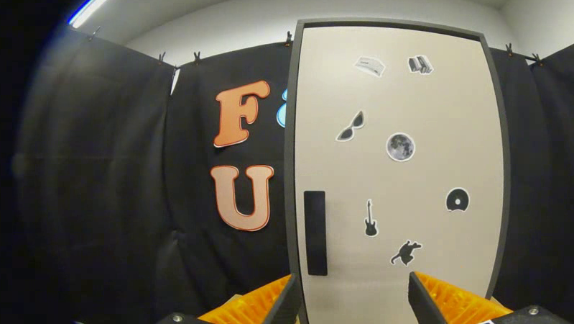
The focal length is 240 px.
Distance from the disc near (458, 200) to the guitar near (368, 221)? Use cm. Leave out the unit.
Answer:
15
From where this photo was taken, how far away is the guitar near (368, 221)? Use cm. Leave out the unit.
Answer:
32
Depth estimate for the shoe cabinet near (399, 199), please. Use cm. Leave out the unit.
Answer:
31
I want to know how far the black handle near (315, 233) is from the camera. Use cm. Leave out the unit.
Answer:
31
